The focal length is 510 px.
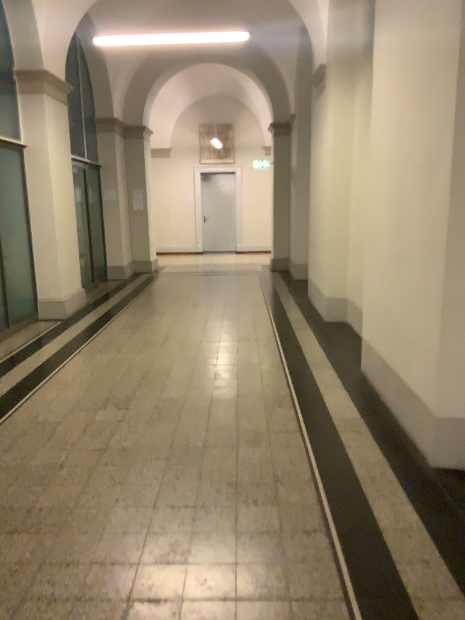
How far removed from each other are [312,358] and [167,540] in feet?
9.19

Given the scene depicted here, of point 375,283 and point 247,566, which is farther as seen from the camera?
point 375,283

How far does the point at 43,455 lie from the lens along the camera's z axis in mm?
3010

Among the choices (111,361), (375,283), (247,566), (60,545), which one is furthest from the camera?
(111,361)

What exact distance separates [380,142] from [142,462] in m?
2.80

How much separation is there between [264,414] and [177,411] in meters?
0.61

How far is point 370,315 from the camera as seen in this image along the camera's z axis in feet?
13.6

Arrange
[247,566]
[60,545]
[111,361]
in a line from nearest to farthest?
[247,566], [60,545], [111,361]

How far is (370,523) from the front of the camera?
2.31 metres

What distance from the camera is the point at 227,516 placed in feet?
7.88

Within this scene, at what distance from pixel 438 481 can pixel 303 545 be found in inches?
35.2

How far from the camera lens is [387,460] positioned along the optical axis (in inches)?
113

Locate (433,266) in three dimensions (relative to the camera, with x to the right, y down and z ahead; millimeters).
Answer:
(1080, -197, 2734)

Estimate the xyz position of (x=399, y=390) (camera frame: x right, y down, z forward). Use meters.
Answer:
(1.10, 0.57, 3.36)

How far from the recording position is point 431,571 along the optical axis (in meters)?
2.01

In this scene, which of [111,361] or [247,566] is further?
[111,361]

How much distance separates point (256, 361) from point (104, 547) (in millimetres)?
2709

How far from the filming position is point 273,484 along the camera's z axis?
267 centimetres

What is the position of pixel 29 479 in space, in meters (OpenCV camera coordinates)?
(-1.09, 0.95, 2.74)

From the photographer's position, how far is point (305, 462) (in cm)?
288

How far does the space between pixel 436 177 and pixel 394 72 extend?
1102mm

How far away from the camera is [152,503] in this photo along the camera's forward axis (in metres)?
2.50
